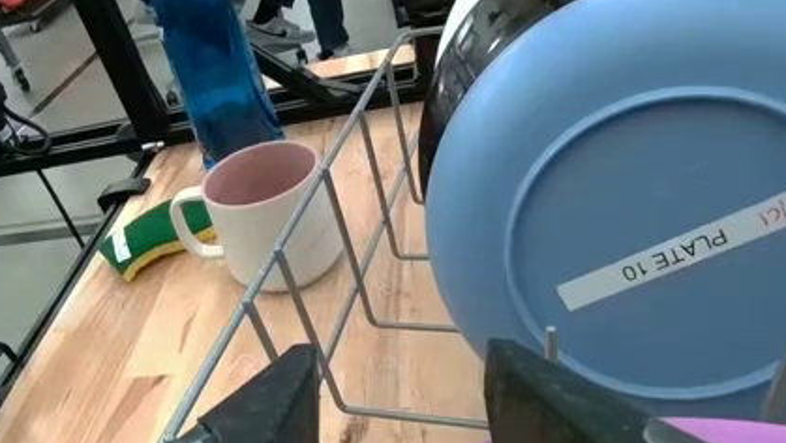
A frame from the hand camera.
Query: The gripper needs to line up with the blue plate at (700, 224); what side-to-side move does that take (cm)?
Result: 11 centimetres to the right
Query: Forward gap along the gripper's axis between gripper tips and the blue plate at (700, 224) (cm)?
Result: 11 centimetres
